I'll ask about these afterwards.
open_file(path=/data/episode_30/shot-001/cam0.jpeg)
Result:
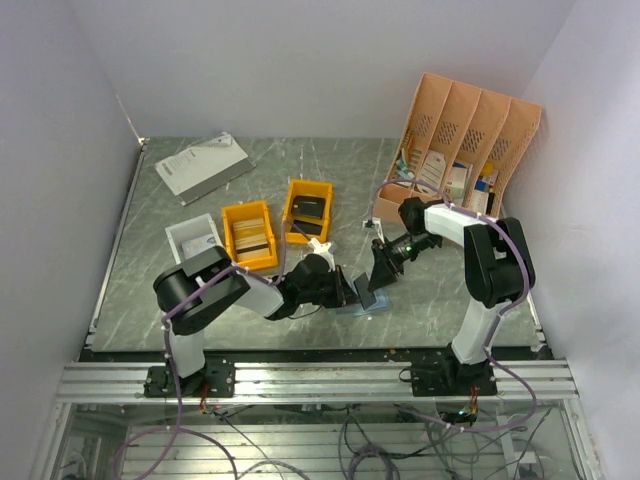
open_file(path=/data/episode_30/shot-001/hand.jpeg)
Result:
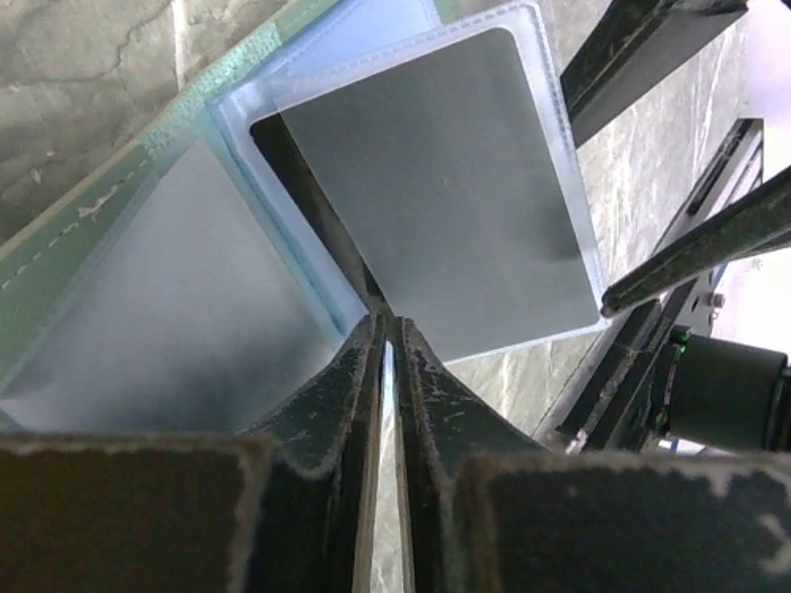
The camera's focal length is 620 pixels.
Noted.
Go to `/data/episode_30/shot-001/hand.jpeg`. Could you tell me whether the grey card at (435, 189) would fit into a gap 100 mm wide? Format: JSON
{"result": true}

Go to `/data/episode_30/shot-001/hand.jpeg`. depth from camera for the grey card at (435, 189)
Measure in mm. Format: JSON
{"result_mm": 129}

